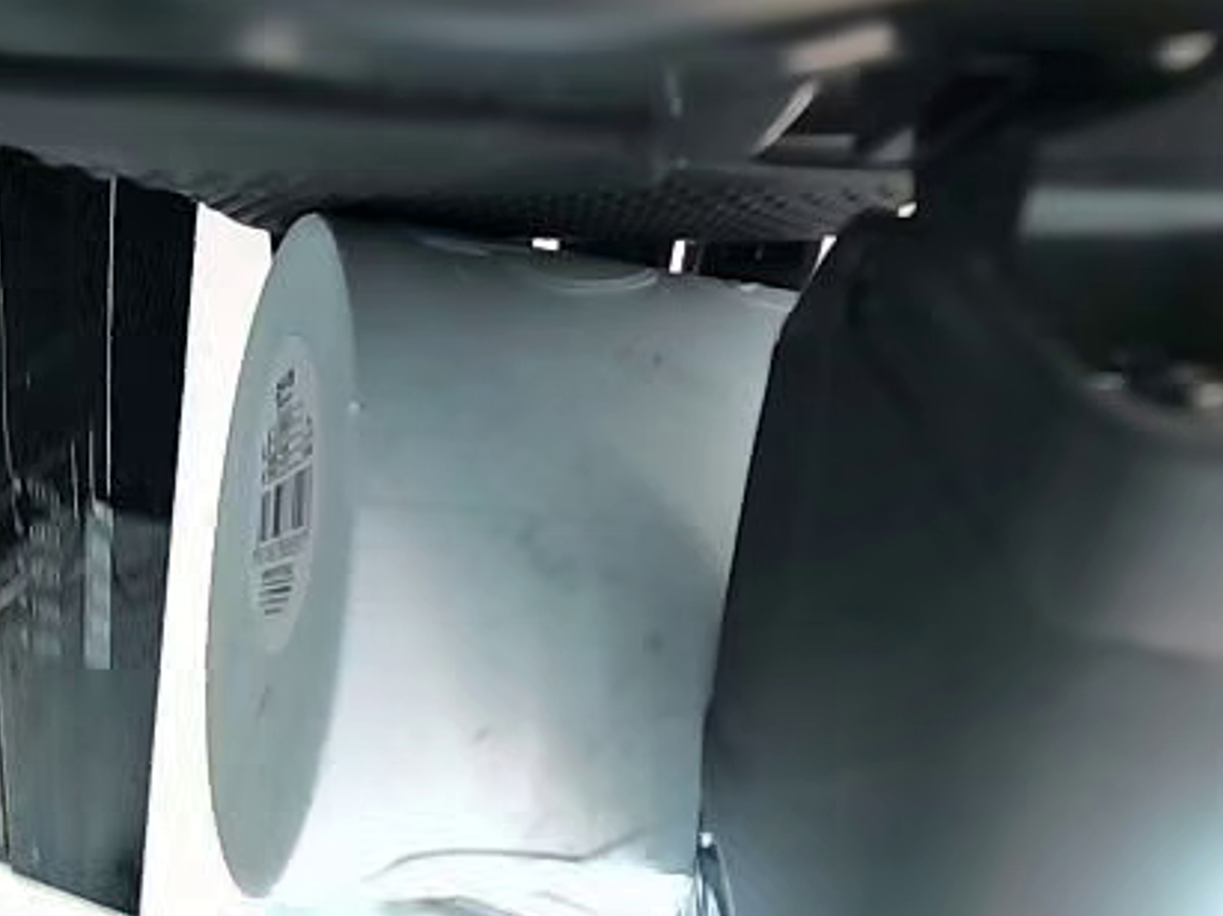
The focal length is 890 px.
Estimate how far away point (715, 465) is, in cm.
7.4
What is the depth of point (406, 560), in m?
0.068
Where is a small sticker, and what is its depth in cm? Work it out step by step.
Location: (287, 414)
Edge pixels: (278, 647), (294, 341)
Size in pixels = sqrt((294 - 278)**2 + (647 - 341)**2) = 306 px
Actual size ~ 2.8 cm
Distance = focal length * actual size / size in pixels = 890 * 2.8 / 306 = 8.1 cm
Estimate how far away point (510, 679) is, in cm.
6.8
